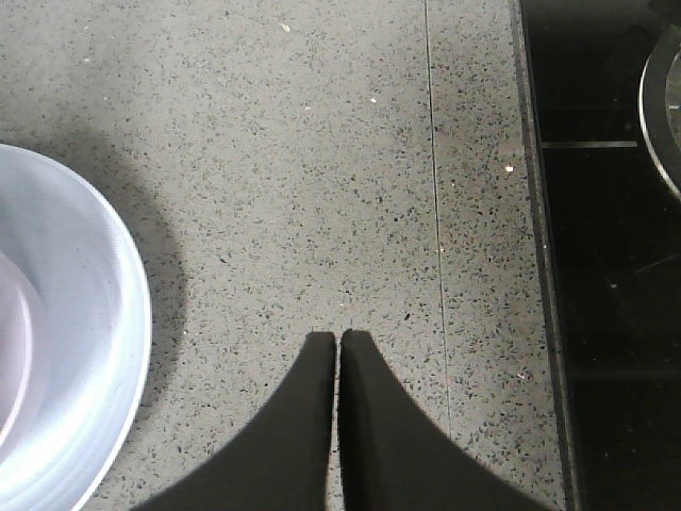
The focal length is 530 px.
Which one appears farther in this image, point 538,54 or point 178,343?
point 538,54

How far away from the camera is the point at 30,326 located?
23.2 centimetres

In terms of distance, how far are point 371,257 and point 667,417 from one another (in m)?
0.17

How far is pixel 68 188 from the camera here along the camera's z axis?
0.29m

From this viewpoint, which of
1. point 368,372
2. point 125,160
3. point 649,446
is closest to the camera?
point 368,372

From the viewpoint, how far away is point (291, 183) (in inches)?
12.22

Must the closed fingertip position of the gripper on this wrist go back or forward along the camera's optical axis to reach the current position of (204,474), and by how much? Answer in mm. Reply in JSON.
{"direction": "back", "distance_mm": 55}

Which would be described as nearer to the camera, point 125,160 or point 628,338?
point 628,338

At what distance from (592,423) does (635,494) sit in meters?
0.04

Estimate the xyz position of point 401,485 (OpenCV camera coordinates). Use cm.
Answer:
(0.7, 2.9, 6.2)

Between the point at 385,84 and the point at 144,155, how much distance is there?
6.08 inches

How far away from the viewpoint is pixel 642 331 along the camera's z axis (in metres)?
0.27

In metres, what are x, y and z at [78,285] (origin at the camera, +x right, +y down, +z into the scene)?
(-0.143, 0.026, 0.289)

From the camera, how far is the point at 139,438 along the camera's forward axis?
26.9 cm

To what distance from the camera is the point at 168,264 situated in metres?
0.30

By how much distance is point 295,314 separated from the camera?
0.29 meters

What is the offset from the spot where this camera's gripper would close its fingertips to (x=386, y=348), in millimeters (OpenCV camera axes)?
(25, 29, 159)

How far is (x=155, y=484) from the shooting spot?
0.26m

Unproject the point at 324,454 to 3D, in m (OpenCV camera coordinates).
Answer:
(-0.002, 0.030, 0.072)

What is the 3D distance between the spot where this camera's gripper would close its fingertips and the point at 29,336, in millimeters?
176

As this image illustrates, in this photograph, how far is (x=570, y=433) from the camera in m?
0.26

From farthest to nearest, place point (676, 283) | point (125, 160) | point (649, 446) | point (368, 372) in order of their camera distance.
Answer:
point (125, 160) > point (676, 283) > point (649, 446) > point (368, 372)

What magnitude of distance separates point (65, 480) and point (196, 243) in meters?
0.13

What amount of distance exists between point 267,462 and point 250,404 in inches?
8.50

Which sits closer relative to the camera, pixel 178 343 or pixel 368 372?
pixel 368 372

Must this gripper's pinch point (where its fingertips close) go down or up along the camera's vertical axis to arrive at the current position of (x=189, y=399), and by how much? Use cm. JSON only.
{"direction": "down", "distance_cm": 5.4}

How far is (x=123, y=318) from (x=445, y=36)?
257mm
